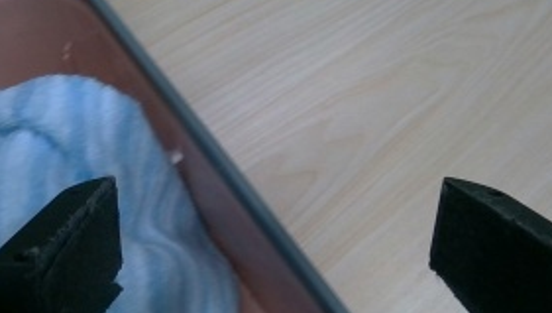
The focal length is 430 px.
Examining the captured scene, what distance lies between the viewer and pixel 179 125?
176 mm

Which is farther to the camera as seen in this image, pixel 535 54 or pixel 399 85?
pixel 535 54

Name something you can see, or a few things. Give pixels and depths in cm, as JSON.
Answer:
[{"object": "light blue striped cloth", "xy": [59, 136], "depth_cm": 14.1}]

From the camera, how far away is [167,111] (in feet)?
0.585

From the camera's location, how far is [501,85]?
319 mm

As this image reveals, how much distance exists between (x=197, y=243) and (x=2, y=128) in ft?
0.321

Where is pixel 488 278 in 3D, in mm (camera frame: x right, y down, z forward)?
(39, 23, 82)

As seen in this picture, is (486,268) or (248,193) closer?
(486,268)

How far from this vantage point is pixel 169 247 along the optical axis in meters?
0.167

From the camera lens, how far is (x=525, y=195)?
0.285 m

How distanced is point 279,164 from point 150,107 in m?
0.096

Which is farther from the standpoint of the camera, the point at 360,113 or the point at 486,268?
the point at 360,113

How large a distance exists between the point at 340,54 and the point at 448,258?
0.231 meters

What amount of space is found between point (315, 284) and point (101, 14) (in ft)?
0.484

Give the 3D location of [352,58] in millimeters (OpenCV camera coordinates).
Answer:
(52, -68, 304)

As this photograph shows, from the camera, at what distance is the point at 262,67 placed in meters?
0.288

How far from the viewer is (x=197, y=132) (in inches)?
6.51

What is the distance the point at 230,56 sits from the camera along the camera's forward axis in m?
0.287
